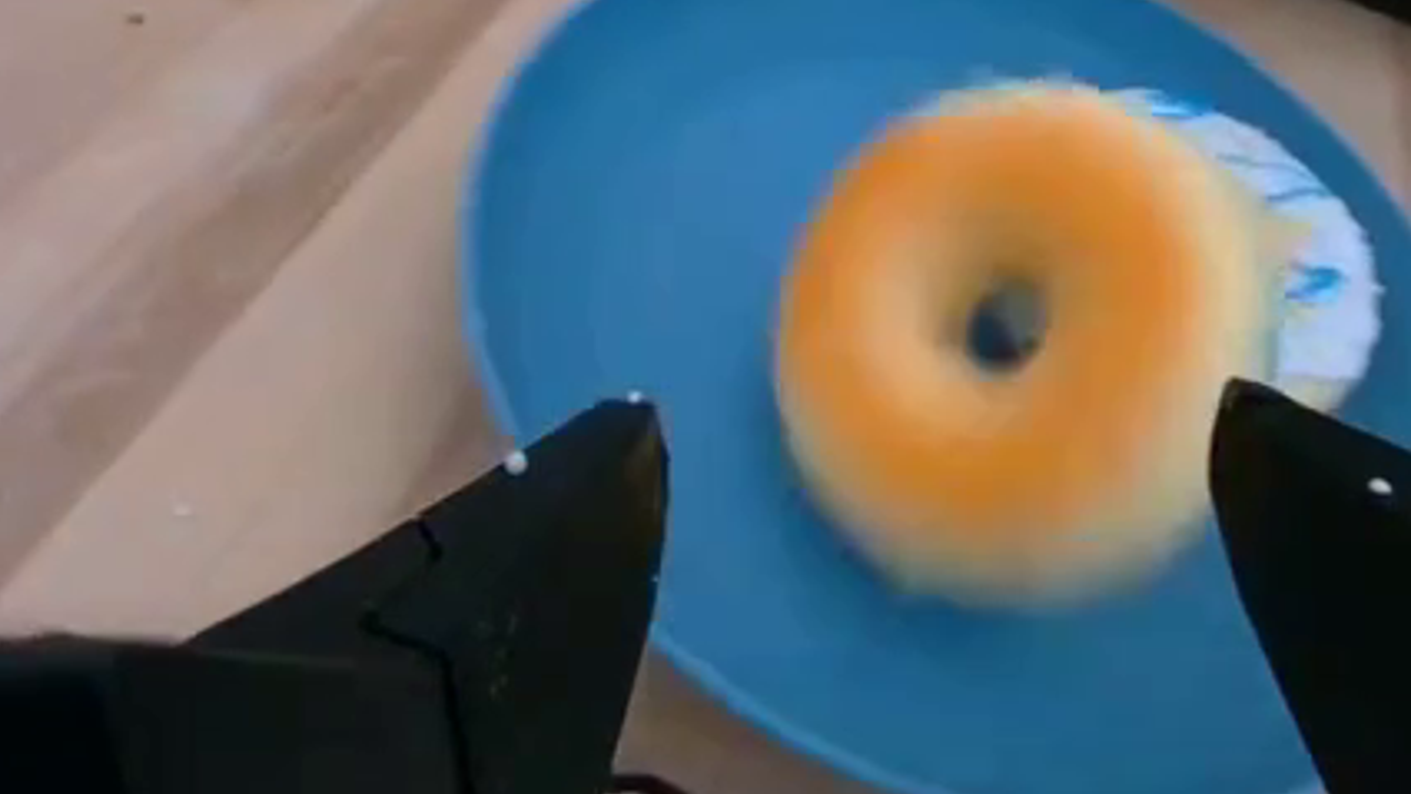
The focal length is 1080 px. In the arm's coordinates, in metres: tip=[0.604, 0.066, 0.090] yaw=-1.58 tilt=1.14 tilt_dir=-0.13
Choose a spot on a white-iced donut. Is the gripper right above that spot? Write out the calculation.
White-iced donut: pixel (1306, 270)
Going straight down, the gripper lands at: (804, 669)
Offset right in the picture ≈ 0.082 m
Offset up in the picture ≈ 0.066 m
Picture right, in the arm's axes = (cos(yaw), sin(yaw)) = (cos(-1.58), sin(-1.58)) = (-0.009, -1.000)
Picture up, in the arm's axes = (-sin(yaw), cos(yaw)) = (1.000, -0.009)
Move = offset right × picture right + offset up × picture up = 0.082 × (-0.009, -1.000) + 0.066 × (1.000, -0.009) = (0.065, -0.083) m
New position = tip + move = (0.604, 0.066) + (0.065, -0.083) = (0.669, -0.017) m
Length of the move = √(0.065² + (-0.083)²) = 0.105 m
Lined up (within 0.02 m)? 0.105 ≥ 0.02, so no
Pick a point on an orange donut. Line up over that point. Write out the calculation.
Orange donut: pixel (1007, 343)
Going straight down, the gripper lands at: (804, 669)
Offset right in the picture ≈ 0.026 m
Offset up in the picture ≈ 0.043 m
Picture right, in the arm's axes = (cos(yaw), sin(yaw)) = (cos(-1.58), sin(-1.58)) = (-0.009, -1.000)
Picture up, in the arm's axes = (-sin(yaw), cos(yaw)) = (1.000, -0.009)
Move = offset right × picture right + offset up × picture up = 0.026 × (-0.009, -1.000) + 0.043 × (1.000, -0.009) = (0.043, -0.026) m
New position = tip + move = (0.604, 0.066) + (0.043, -0.026) = (0.647, 0.040) m
Length of the move = √(0.043² + (-0.026)²) = 0.050 m
Lined up to begin with (within 0.02 m)? 0.050 ≥ 0.02, so no
